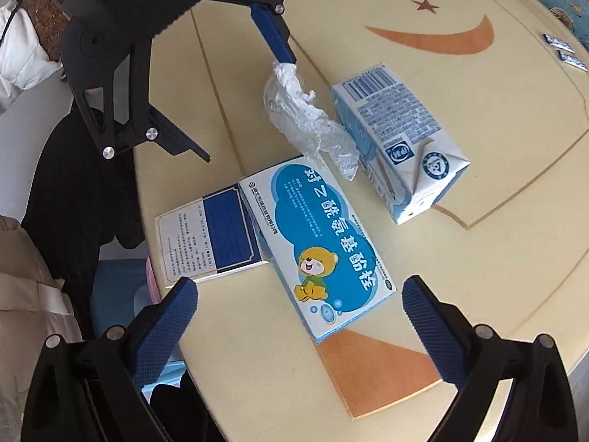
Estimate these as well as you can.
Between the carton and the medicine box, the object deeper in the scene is the medicine box.
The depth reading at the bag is 154 millimetres.
